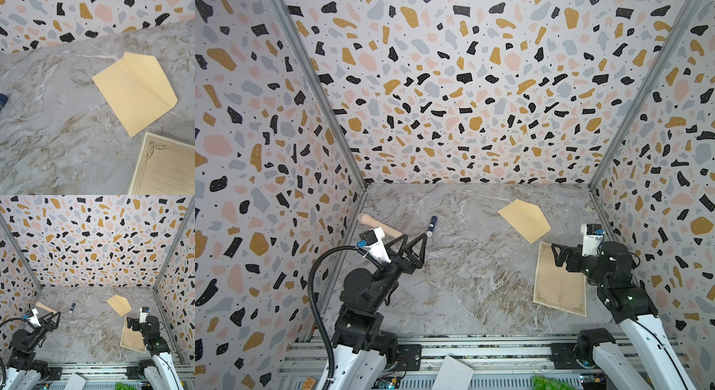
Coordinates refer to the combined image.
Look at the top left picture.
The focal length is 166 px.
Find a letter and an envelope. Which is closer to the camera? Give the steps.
Letter: pixel (173, 191), depth: about 27.1 cm
Envelope: pixel (135, 92), depth: about 40.3 cm
Compare the depths: 27.1 < 40.3
Closer to the camera: letter
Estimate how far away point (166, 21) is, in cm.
53.7
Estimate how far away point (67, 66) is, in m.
0.536
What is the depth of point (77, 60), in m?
0.536
